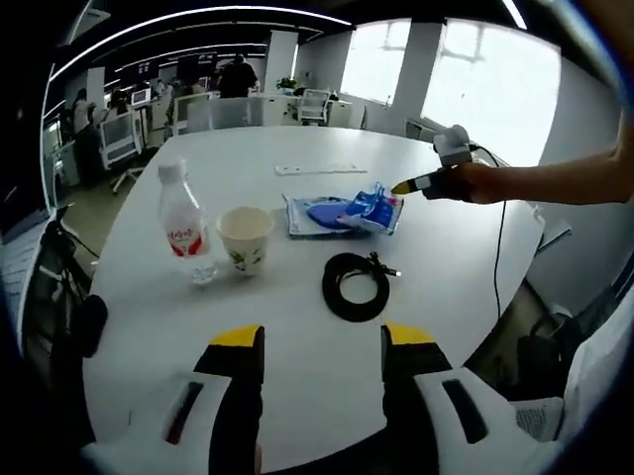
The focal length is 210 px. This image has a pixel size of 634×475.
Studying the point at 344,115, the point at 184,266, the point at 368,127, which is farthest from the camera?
the point at 344,115

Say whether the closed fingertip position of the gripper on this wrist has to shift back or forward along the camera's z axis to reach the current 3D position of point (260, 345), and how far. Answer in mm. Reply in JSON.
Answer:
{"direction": "back", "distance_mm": 37}

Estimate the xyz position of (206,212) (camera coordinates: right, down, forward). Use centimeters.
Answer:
(-23.6, -4.7, 37.6)

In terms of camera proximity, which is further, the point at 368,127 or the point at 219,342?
the point at 368,127

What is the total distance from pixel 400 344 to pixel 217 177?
1.797 feet

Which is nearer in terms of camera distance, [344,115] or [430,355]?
[430,355]

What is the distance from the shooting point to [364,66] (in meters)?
3.072

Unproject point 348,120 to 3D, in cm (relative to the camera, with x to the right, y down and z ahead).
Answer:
(44.3, -203.1, 326.9)

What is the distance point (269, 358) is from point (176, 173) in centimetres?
22.2

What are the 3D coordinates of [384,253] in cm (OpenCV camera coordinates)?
(11.2, 3.3, 36.8)

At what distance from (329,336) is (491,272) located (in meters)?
0.420

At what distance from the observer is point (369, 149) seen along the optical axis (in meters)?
0.867

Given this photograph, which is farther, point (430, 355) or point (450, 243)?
point (450, 243)

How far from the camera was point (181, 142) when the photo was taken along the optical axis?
2.296 ft

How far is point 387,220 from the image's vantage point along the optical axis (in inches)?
14.66

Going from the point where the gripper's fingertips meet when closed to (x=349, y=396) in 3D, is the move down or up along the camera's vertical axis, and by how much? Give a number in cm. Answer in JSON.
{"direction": "down", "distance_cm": 12.9}

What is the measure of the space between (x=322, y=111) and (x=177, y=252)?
347.8cm

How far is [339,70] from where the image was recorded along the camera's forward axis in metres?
3.653

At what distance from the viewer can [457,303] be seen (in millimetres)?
299

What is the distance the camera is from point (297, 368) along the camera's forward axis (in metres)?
0.201

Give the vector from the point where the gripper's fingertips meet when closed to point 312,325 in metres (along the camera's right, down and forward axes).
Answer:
(-0.011, 0.062, 0.123)

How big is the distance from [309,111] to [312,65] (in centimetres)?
306.3

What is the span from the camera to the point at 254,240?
23.9 centimetres

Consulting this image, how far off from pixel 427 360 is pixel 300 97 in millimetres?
3479

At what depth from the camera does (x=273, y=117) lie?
275.9cm

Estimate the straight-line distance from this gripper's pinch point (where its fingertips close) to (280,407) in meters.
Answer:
0.142

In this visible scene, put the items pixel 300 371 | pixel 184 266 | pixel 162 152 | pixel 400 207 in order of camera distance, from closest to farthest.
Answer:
pixel 300 371 < pixel 184 266 < pixel 400 207 < pixel 162 152
